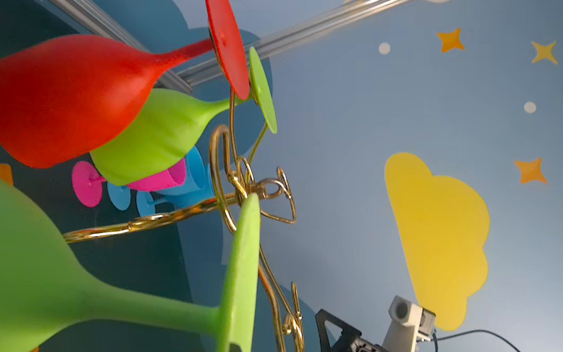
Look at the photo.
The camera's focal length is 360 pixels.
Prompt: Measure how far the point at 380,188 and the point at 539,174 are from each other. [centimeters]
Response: It comes to 29.0 cm.

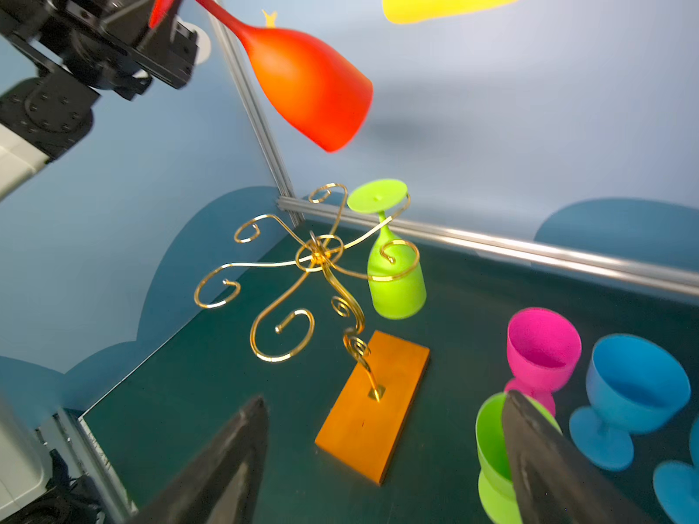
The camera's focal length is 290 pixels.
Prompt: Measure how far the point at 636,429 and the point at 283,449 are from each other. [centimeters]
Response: It comes to 49.2 cm.

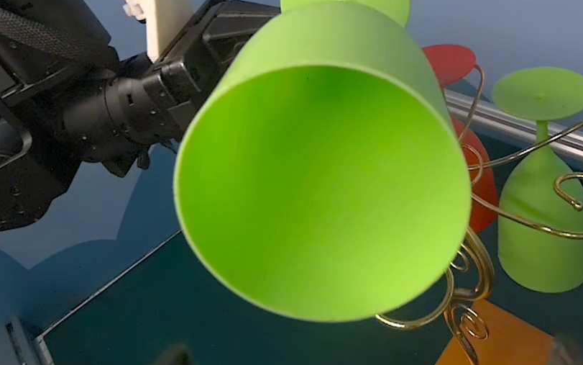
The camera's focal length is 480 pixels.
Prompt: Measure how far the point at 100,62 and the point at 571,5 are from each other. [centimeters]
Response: It comes to 60.4 cm.

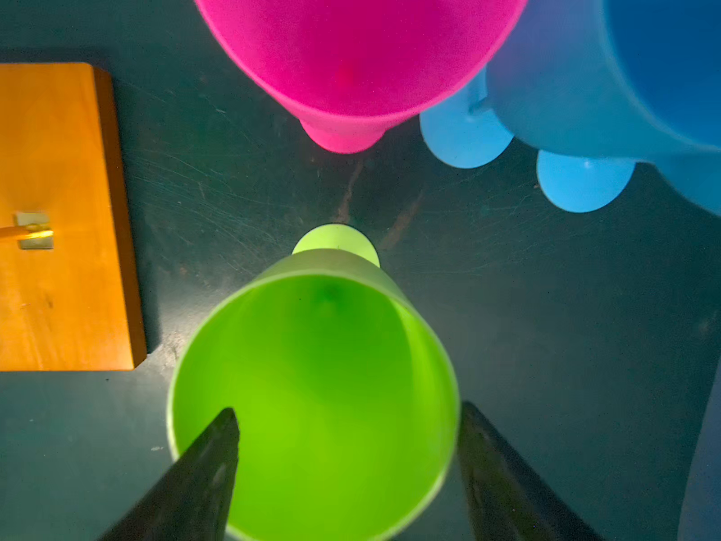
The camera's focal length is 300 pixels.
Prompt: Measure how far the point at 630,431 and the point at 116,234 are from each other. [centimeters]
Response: It comes to 46.7 cm.

